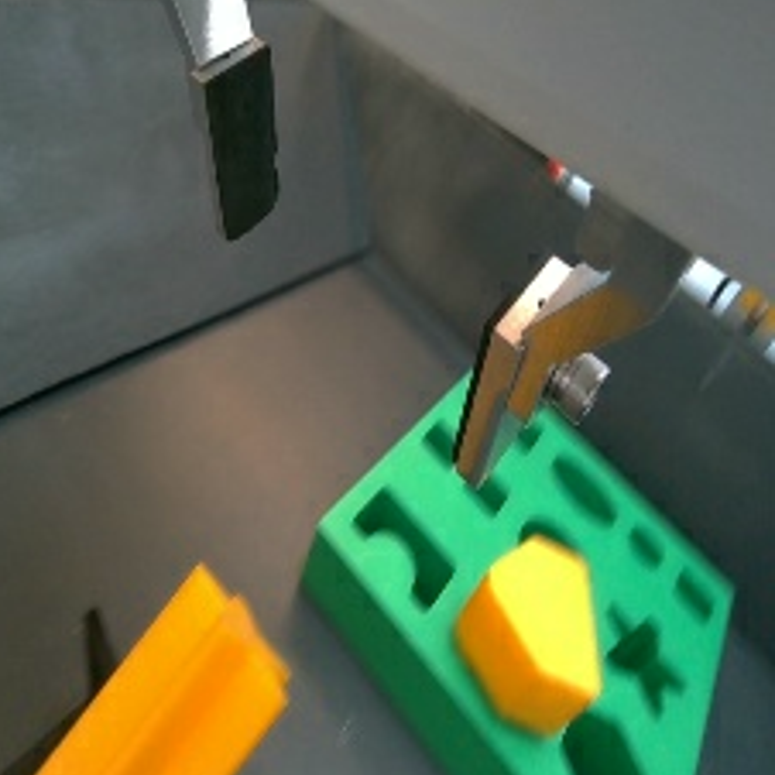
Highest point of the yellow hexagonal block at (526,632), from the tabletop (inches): 3.9
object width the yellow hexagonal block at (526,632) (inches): 2.8
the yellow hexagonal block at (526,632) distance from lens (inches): 10.4
